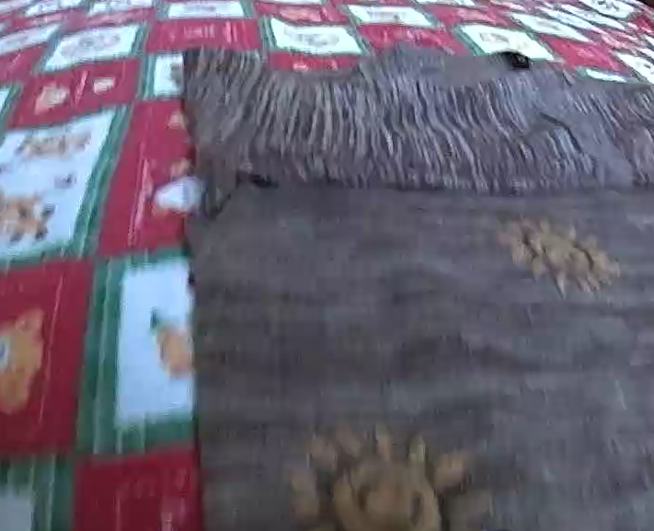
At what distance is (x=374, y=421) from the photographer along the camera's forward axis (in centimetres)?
16.1

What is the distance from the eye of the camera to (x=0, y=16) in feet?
2.048

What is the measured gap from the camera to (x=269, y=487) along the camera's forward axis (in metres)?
0.142

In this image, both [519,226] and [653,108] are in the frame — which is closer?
[519,226]

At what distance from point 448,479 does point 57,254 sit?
0.577 feet

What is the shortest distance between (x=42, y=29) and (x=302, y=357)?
1.728ft

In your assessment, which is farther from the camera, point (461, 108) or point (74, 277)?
point (461, 108)

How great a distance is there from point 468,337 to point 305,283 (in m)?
0.062

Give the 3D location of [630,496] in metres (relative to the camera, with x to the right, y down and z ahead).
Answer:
(0.099, 0.065, 0.148)

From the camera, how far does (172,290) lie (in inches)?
8.02

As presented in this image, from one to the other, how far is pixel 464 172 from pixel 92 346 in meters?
0.202

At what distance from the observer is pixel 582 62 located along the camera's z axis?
494 millimetres

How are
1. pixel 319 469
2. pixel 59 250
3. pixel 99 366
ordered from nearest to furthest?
pixel 319 469 < pixel 99 366 < pixel 59 250

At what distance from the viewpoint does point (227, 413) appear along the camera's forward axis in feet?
0.525

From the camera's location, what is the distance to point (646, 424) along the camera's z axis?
0.170 m

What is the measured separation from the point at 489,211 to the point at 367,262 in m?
0.080

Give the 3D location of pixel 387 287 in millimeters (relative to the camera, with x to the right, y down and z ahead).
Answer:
(23, 8, 209)

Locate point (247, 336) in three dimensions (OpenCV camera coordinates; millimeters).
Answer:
(-26, 23, 184)

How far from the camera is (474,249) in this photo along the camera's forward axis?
0.774 ft

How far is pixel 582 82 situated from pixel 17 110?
1.414 feet

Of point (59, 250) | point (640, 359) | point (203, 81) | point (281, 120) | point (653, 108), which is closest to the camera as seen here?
point (640, 359)

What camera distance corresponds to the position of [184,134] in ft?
1.008

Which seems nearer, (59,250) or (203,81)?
(59,250)
